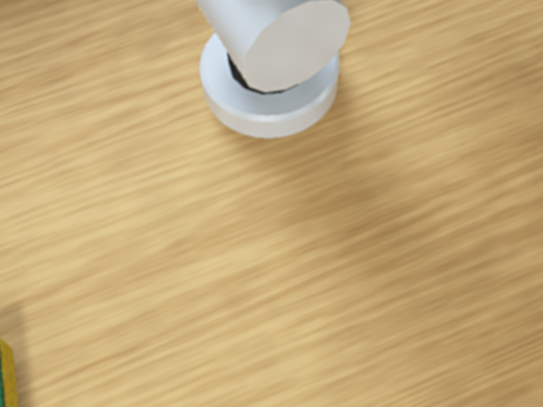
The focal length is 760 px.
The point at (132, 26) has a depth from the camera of 31 in.
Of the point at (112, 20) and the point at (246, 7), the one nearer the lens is the point at (246, 7).
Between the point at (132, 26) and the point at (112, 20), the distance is 1 in.
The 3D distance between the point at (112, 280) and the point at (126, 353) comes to 3 in.
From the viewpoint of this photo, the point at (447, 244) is 26 in away.
